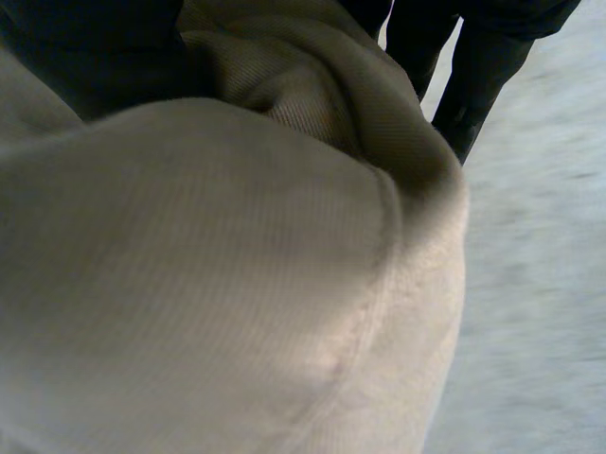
The spot at (543,353) lies at roughly 0.489 meters from the camera.
The vector from the spot at (543,353) to the spot at (533,242) has a length of 0.151 meters.
The spot at (533,242) is at a depth of 0.532 meters.
Of the spot at (550,407) and the spot at (568,61), the camera is farther from the spot at (568,61).
Measured point to point, the spot at (472,395) and the spot at (550,407) are 0.091 meters apart.
The spot at (566,114) and the spot at (589,317) are 0.307 meters apart.
Of the two, the spot at (566,114) and the spot at (472,395), the one nearest the camera is the spot at (472,395).
The camera is separated from the spot at (589,317) by 0.488 meters.
